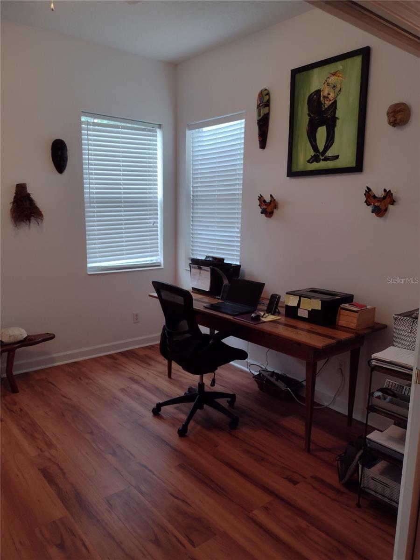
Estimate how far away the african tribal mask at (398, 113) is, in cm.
281.4
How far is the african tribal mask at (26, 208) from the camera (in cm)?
389.4
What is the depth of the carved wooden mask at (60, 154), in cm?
403.0
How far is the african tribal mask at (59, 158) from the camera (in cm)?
403.0
